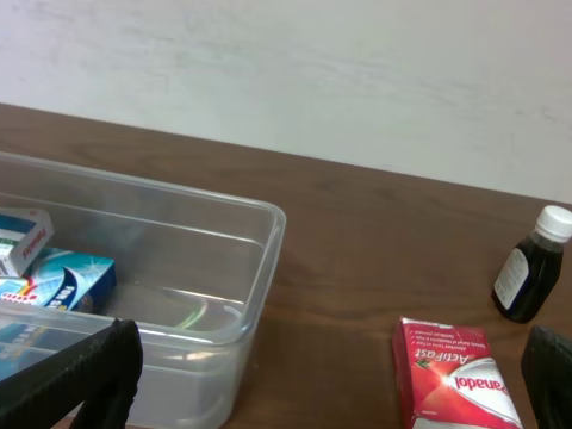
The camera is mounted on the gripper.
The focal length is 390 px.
Question: What's the distance from the claw tips to the red ActiFast box seen at (452, 389)?
Answer: 0.189m

Question: How far across, left or right, is the white cap seen at (558, 221) from the jaws?
Answer: Right: 0.191m

Question: What is the distance between the camera and the white cap seen at (558, 221)?
Answer: 0.326m

